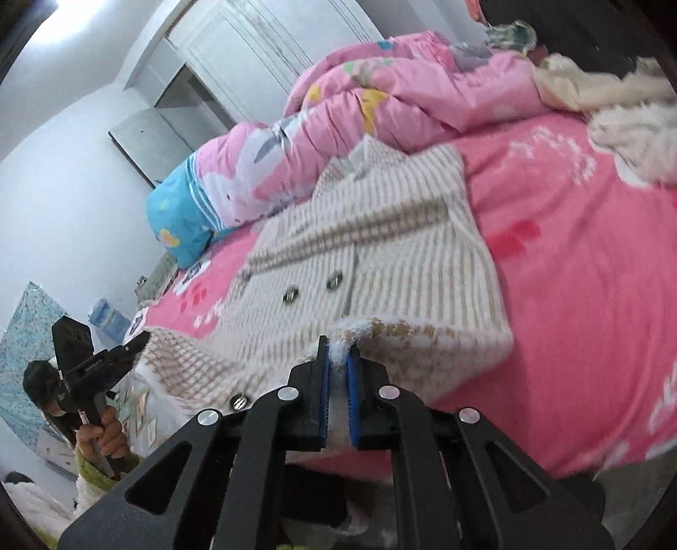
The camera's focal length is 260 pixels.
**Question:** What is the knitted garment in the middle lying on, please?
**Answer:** On the pink bed.

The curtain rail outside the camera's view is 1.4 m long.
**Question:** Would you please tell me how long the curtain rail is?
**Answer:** The curtain rail is 1.4 m long.

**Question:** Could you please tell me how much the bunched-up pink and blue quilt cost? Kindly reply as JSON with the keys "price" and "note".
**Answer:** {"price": null, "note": "I'm sorry, the price can't be told from the photo."}

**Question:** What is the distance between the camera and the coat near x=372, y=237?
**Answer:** 13.7in

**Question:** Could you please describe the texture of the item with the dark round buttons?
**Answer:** It has a ribbed, knitted texture in a pale cream or beige colour.

